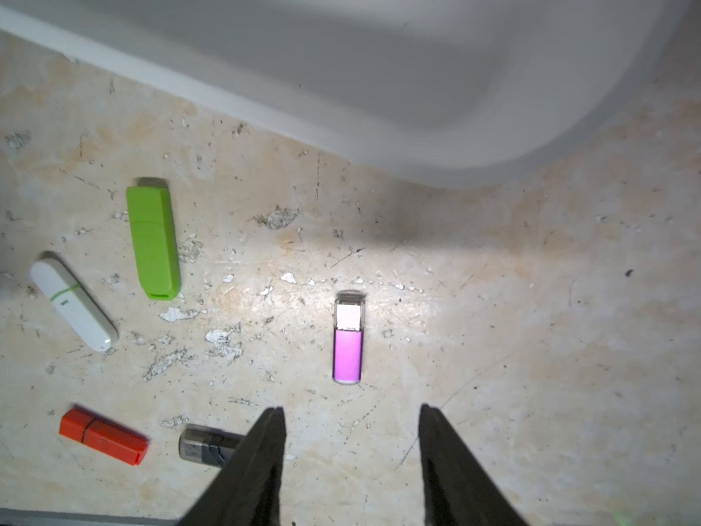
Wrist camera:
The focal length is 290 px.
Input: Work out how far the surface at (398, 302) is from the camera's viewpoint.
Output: 17 centimetres
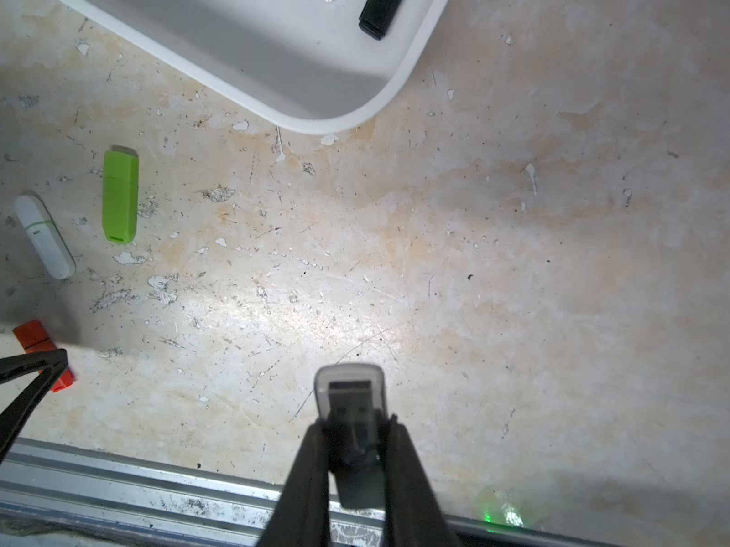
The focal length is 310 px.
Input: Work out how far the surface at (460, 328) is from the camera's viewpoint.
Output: 23 centimetres
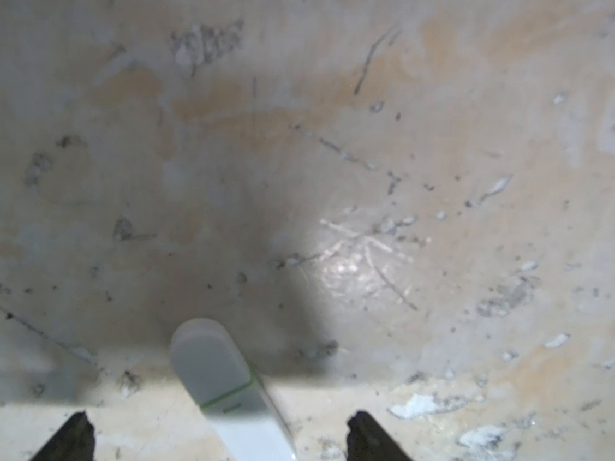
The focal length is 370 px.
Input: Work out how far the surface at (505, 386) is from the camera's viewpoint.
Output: 13 centimetres
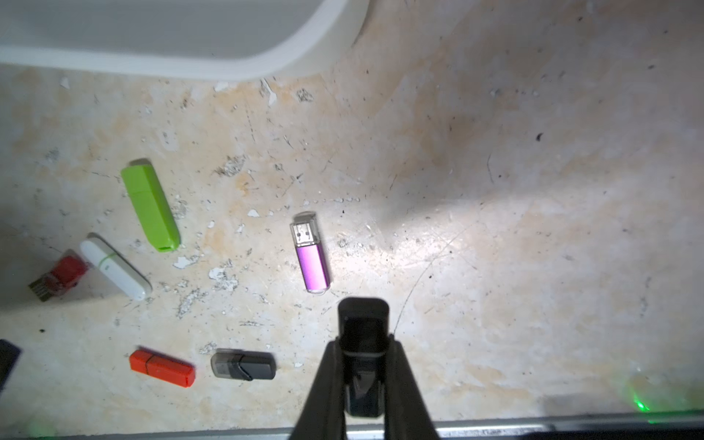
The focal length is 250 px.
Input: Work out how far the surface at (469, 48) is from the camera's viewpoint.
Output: 13 centimetres
